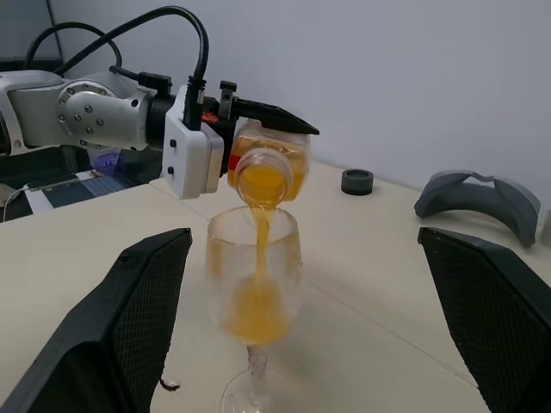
Which is the far one, the surface at (207, 377) or the drink at (261, 226)?
A: the drink at (261, 226)
B: the surface at (207, 377)
B

What distance is the surface at (368, 286) from the camera at?
A: 0.41 m
B: 0.66 m
A

which is deeper the surface at (472, 224) or the surface at (479, 296)
A: the surface at (479, 296)
B: the surface at (472, 224)
B

What is the direct line distance between the drink at (261, 226) and the surface at (107, 122)?
A: 0.15 m
B: 0.07 m
A

Does the surface at (273, 257) fall at a range of less than 0.5 m from the camera?
A: No
B: Yes
B

